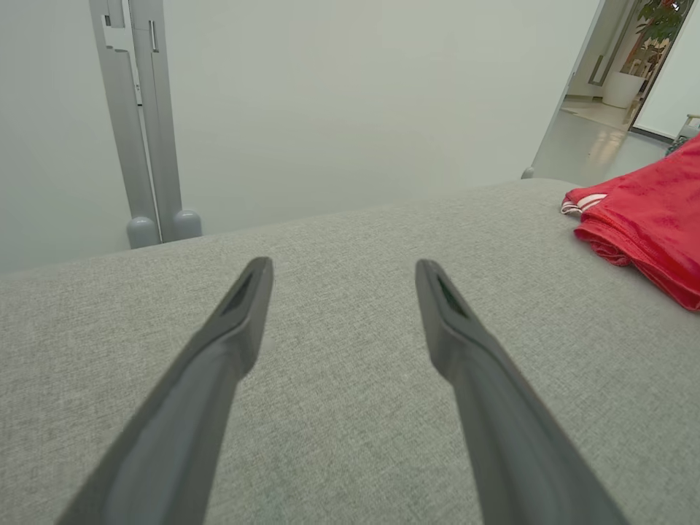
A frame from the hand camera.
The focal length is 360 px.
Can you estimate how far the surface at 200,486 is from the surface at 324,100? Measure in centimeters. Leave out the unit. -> 61.2
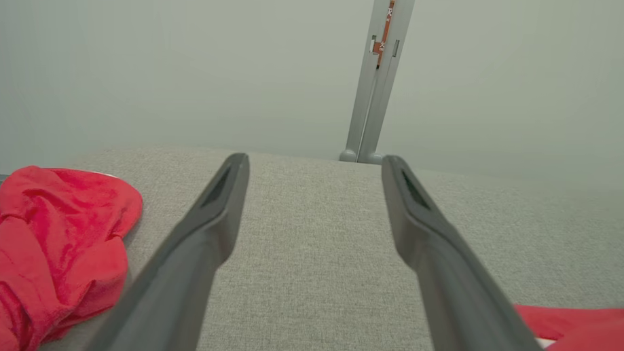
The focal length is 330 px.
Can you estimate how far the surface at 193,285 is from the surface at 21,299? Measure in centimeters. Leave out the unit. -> 18.3
